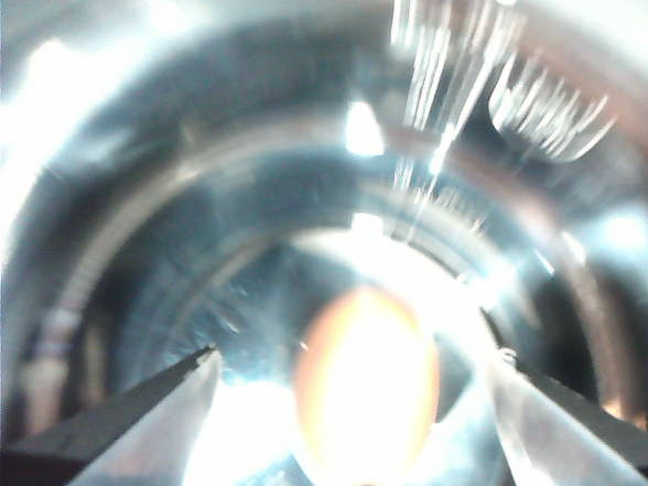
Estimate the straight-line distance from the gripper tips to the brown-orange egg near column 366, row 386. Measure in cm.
5 cm
